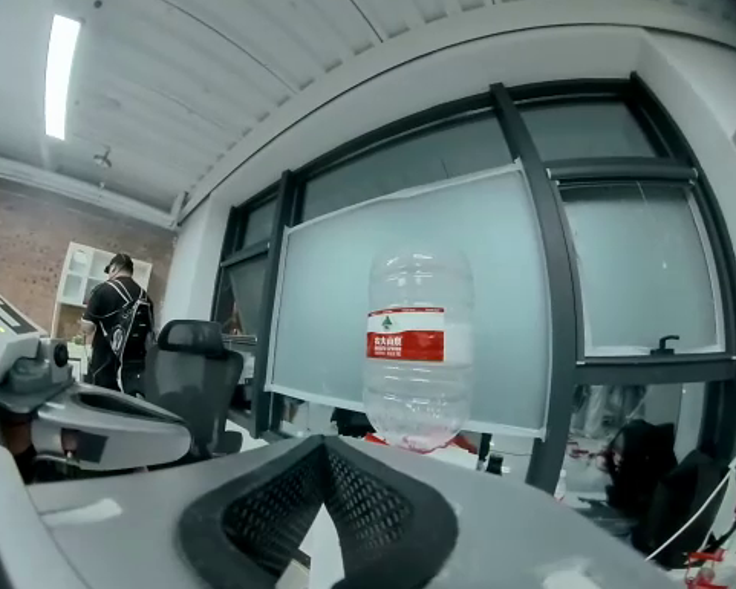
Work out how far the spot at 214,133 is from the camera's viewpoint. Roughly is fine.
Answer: Estimated at 1.58m.
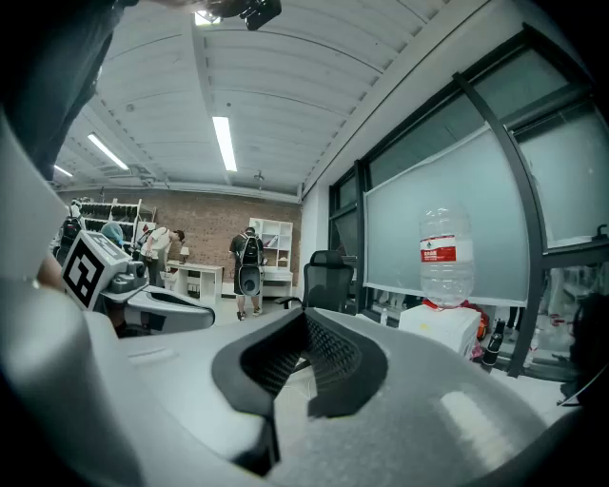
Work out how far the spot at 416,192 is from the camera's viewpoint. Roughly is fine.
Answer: Estimated at 1.12m.
